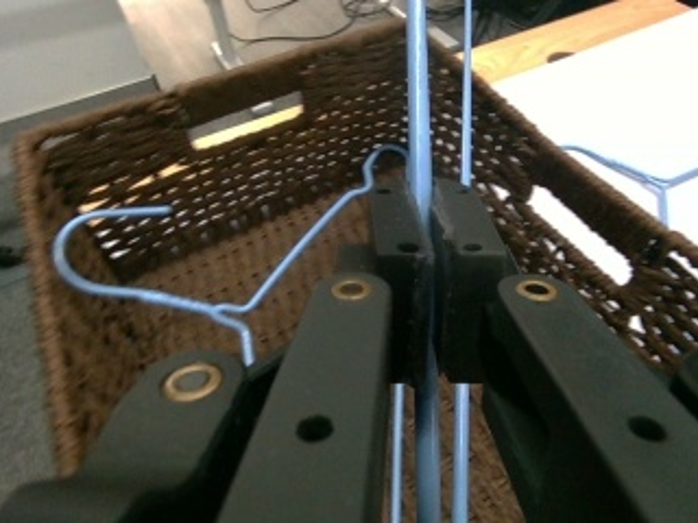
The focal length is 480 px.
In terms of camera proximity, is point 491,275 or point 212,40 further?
point 212,40

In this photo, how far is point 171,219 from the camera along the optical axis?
0.351m

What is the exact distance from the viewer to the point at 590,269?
260 mm

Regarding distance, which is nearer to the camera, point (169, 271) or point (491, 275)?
point (491, 275)

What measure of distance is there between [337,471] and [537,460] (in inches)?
1.48

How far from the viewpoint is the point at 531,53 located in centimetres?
56.2

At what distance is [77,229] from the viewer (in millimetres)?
285

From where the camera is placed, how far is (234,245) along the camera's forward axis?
361mm

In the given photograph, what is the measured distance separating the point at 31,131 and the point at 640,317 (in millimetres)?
345

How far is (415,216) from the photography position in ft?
0.332

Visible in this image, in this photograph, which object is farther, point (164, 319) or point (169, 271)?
point (169, 271)

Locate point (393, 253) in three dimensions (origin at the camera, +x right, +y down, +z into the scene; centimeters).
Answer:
(0.8, -0.1, 8.7)

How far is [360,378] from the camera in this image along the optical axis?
0.202ft

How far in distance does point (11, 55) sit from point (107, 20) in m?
0.270

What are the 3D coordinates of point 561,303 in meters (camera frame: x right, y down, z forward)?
(0.034, 0.007, 0.074)

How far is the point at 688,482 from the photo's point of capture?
0.045 meters

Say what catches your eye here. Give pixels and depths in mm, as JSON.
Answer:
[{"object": "wicker basket", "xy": [99, 153], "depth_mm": 288}]

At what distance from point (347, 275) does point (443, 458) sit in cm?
20.7
